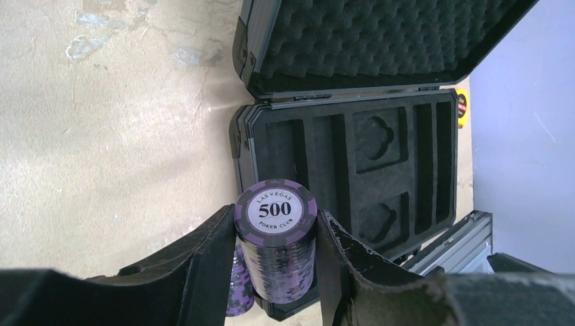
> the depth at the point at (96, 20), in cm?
I'd estimate 22.0cm.
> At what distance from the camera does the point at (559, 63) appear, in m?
The camera is 0.457m from the point at (559, 63).
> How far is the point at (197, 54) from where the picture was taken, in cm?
26.4cm from the camera.
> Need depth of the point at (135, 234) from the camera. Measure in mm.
I'd estimate 253mm.
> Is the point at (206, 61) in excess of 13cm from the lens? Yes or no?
Yes.
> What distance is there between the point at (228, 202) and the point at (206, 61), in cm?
I get 13.7cm.
